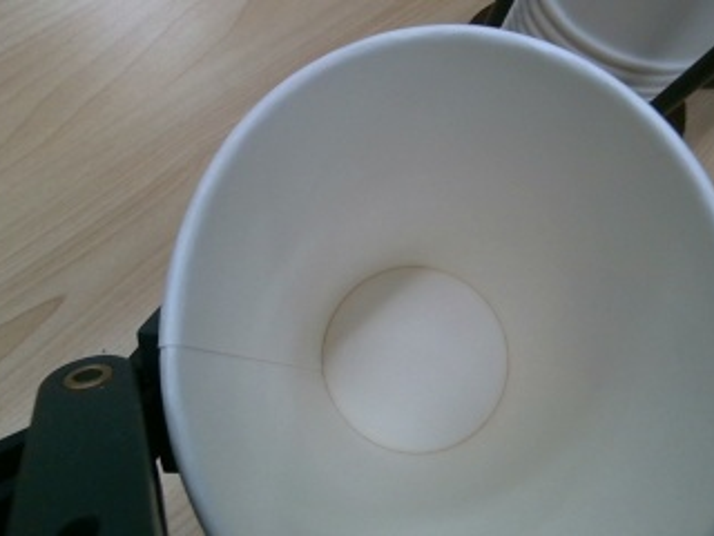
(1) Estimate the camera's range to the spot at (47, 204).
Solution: That's 18.2 cm.
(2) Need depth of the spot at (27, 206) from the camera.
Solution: About 18.1 cm.
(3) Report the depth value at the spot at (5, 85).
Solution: Maybe 19.8 cm.
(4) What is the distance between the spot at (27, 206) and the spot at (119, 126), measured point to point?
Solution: ~4.6 cm
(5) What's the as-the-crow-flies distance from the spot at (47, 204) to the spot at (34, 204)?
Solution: Roughly 0.5 cm in a straight line.
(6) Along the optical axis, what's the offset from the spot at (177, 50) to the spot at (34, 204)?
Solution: Just about -3.0 cm.
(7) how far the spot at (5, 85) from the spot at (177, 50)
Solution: Looks like 6.8 cm.
